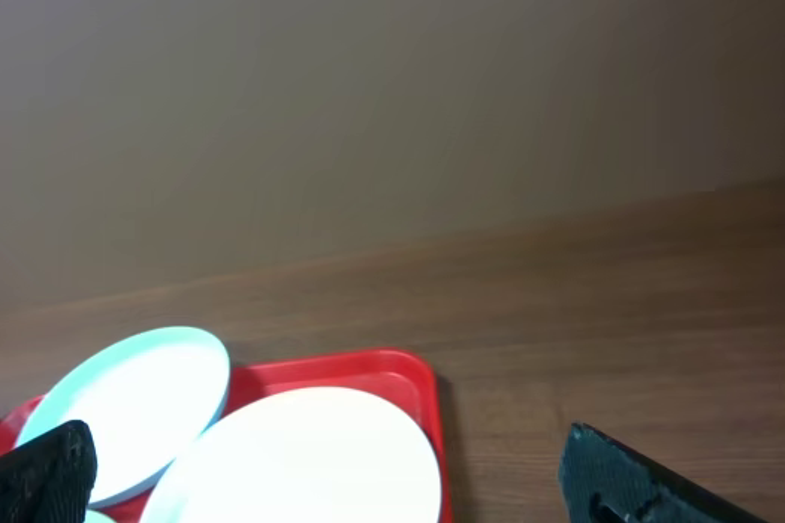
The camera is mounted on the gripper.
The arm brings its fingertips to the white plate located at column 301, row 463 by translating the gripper 1.9 centimeters to the left, 18.9 centimeters down and 17.3 centimeters forward.
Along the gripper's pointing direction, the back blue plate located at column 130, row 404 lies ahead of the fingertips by 27.4 centimeters.
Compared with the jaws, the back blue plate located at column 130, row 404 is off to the left.
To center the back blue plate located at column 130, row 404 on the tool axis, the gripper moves 18.1 centimeters to the left and 22.4 centimeters down.
